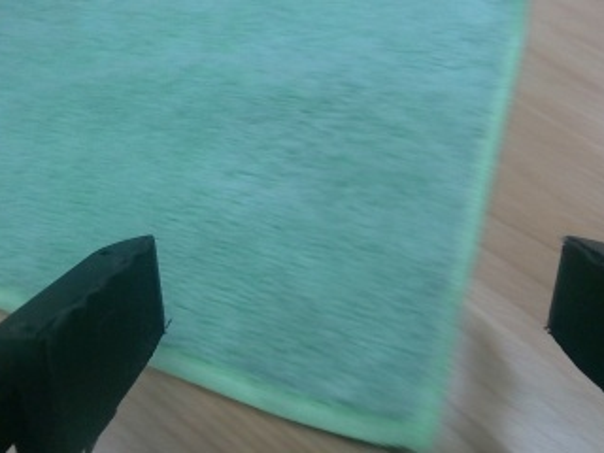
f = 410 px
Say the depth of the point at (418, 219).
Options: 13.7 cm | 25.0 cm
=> 13.7 cm
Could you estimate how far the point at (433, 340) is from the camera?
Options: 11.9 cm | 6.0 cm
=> 11.9 cm
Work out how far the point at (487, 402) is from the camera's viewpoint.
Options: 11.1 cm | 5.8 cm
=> 11.1 cm
